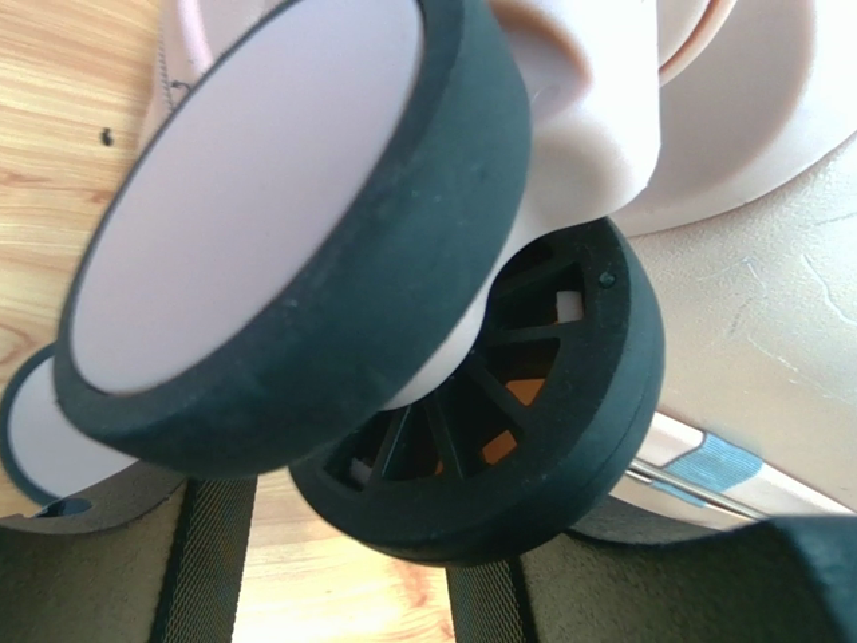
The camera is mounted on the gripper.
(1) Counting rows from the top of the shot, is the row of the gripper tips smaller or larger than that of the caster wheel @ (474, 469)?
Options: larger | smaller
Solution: smaller
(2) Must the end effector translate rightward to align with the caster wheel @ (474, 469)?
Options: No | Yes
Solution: Yes
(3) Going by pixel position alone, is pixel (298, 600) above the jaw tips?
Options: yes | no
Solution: no
